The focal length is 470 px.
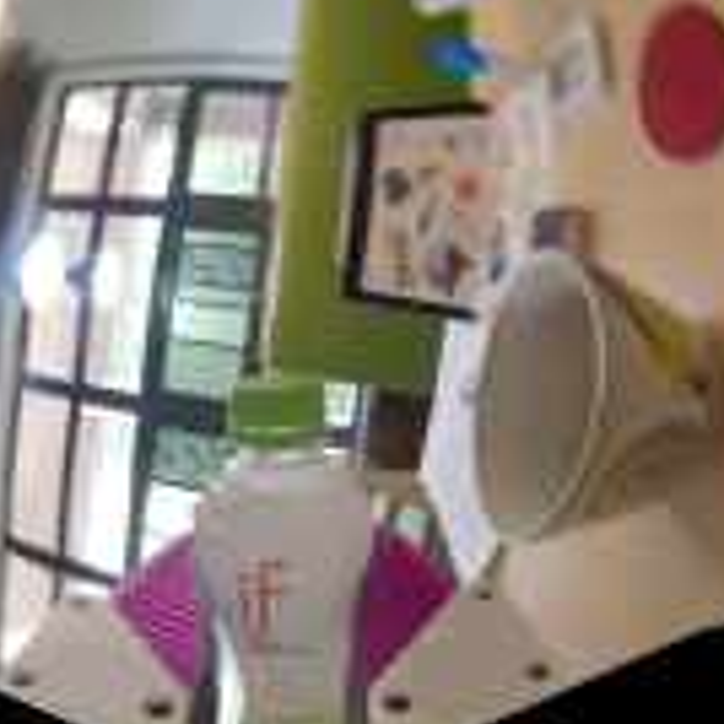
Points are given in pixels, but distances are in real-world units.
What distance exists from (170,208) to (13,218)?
1189 millimetres

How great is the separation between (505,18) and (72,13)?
264.9cm

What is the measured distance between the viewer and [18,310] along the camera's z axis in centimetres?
272.0

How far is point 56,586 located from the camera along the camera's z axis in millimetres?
2726

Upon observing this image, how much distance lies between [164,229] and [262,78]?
1.263 m

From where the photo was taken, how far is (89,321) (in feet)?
9.469

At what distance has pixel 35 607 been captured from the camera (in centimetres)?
267.9

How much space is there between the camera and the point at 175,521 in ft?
9.758

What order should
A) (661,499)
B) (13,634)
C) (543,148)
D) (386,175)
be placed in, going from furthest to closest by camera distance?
1. (13,634)
2. (386,175)
3. (543,148)
4. (661,499)

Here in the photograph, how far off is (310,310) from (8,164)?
289.5 centimetres

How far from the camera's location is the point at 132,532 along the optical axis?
9.615ft

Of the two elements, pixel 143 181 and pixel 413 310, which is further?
pixel 143 181

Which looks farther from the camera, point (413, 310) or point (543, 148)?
point (413, 310)

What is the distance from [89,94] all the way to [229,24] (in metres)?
1.520

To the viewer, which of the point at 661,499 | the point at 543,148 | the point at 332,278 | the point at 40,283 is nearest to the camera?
the point at 661,499

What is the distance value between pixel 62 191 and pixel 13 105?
800 mm

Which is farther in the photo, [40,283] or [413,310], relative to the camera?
[40,283]

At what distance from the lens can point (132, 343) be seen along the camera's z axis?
2.931m

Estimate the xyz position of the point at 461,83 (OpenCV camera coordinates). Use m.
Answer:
(0.281, -0.690, 1.030)

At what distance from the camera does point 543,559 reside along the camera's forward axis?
27.8 centimetres

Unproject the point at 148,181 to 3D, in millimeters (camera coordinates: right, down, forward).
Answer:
(-1436, -1254, 2849)

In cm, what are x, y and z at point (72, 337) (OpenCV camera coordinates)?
(-200.9, -15.6, 287.3)

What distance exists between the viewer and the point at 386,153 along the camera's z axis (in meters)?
0.539
